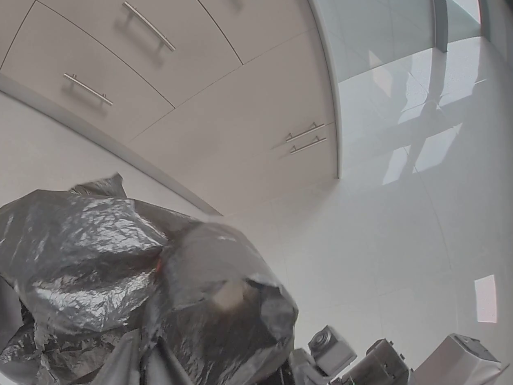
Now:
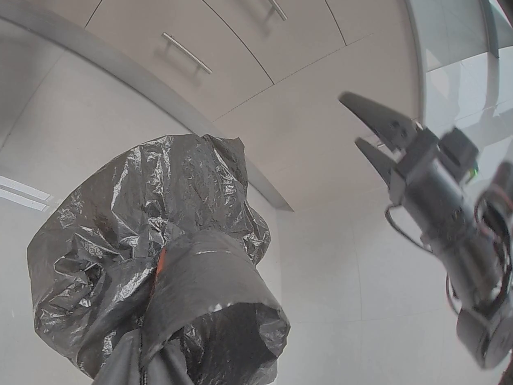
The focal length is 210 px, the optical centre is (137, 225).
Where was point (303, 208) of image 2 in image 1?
[230, 212]
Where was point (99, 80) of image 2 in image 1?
[19, 114]
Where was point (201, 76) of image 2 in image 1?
[107, 107]
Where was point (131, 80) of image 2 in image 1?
[49, 111]
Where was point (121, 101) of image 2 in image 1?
[39, 133]
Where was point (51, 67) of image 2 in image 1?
out of view
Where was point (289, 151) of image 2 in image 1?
[202, 164]
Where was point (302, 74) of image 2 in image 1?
[201, 97]
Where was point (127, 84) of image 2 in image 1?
[47, 115]
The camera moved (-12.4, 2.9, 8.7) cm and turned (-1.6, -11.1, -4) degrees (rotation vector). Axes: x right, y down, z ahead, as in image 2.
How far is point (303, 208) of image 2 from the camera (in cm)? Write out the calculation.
Match in image 1: (230, 212)
Lens distortion: too large to triangulate
Depth ≈ 95.4 cm
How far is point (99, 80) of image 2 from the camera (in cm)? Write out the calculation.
Match in image 1: (19, 114)
Lens distortion: too large to triangulate
Depth ≈ 52.8 cm
